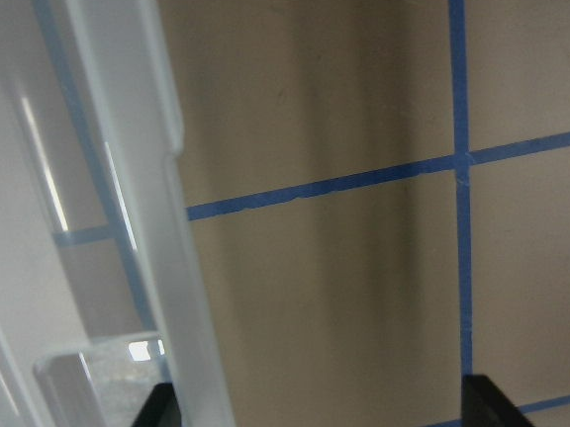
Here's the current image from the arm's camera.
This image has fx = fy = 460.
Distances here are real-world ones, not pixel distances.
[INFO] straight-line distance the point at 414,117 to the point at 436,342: 7.2 inches
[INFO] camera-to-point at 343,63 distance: 11.3 inches
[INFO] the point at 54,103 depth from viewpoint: 11.0 inches
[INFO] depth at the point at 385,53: 11.3 inches
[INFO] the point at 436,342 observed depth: 14.5 inches
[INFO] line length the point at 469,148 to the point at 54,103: 10.5 inches
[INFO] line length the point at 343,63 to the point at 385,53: 1.0 inches
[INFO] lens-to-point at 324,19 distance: 10.9 inches
